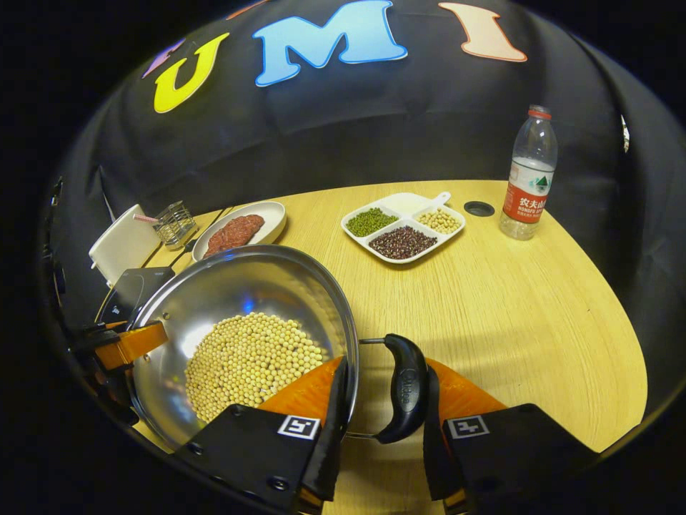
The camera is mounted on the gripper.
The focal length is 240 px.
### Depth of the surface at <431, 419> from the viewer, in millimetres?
approximately 66 millimeters

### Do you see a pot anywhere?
yes

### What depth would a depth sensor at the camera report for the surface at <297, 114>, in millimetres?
approximately 441 millimeters

